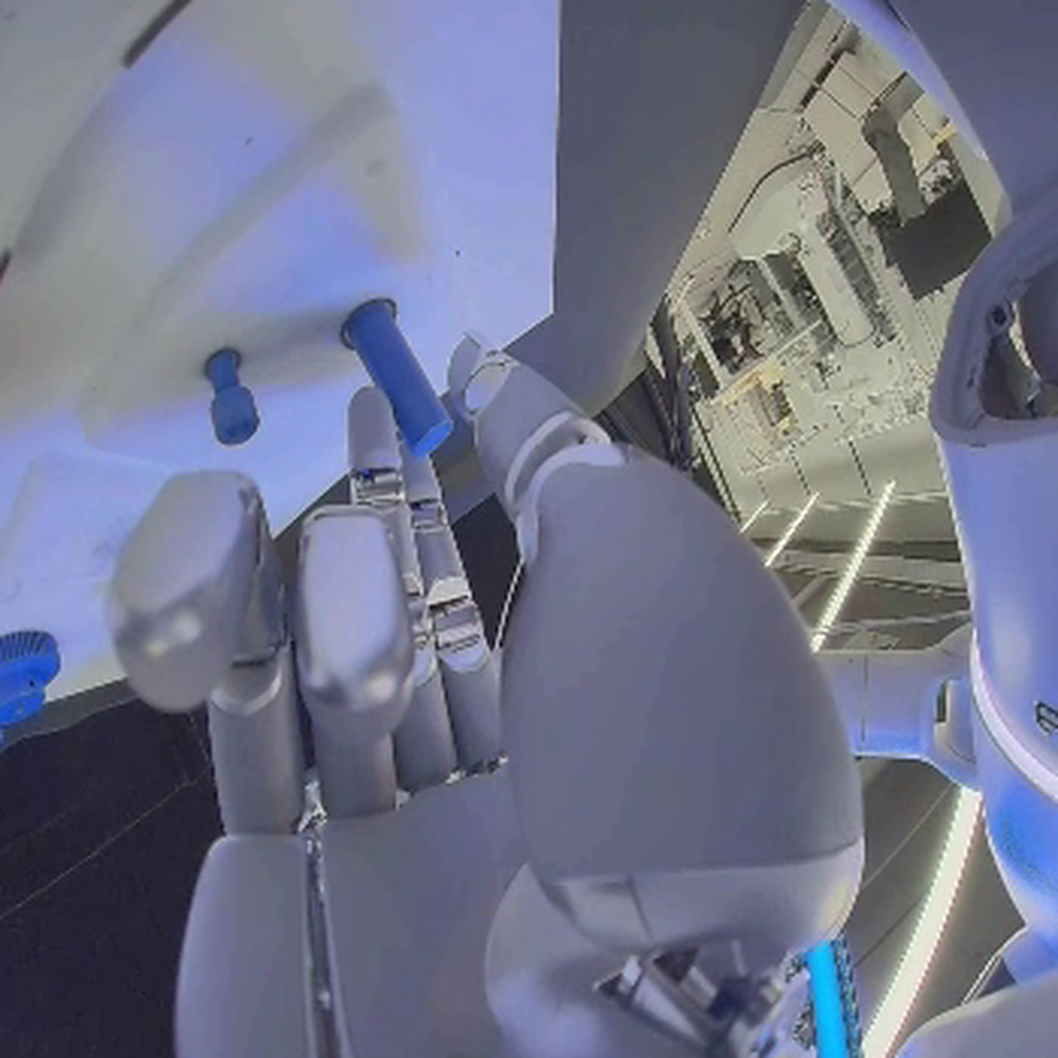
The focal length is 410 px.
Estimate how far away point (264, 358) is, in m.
0.11
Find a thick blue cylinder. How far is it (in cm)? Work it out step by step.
Location: (370, 331)
Edge pixels: (360, 309), (439, 441)
Span in the image = √((439 − 360)² + (441 − 309)²) = 154 px
Actual span ≈ 4.5 cm
Distance = focal length × actual span ÷ span in the image = 410 × 4.5 ÷ 154 = 12.0 cm
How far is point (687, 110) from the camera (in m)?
0.14
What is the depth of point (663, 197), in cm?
19.3
